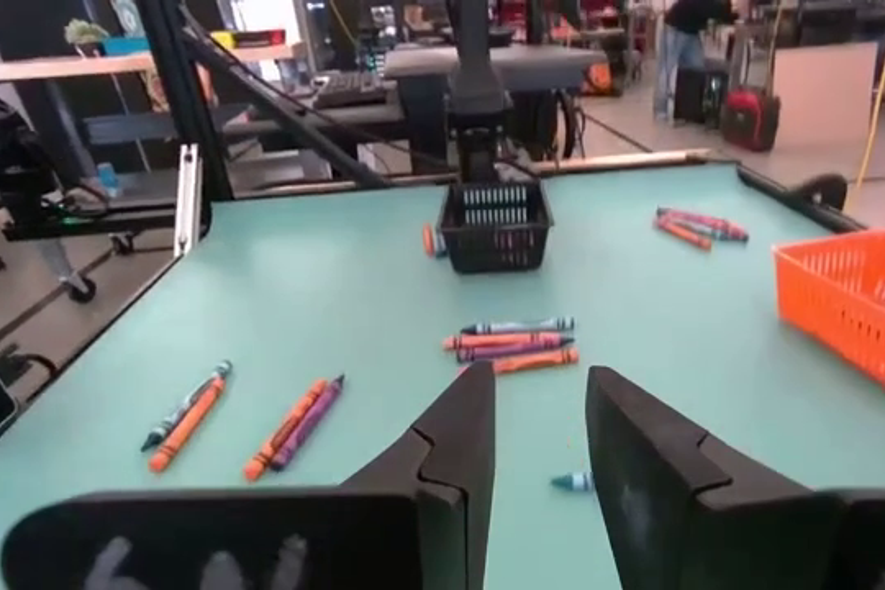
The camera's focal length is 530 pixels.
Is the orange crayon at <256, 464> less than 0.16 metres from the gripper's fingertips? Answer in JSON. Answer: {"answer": false}
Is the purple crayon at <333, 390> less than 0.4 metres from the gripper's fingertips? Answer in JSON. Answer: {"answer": true}
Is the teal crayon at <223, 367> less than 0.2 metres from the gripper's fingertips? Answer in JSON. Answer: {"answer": false}
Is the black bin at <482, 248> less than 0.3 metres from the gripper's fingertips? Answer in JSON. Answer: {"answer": false}
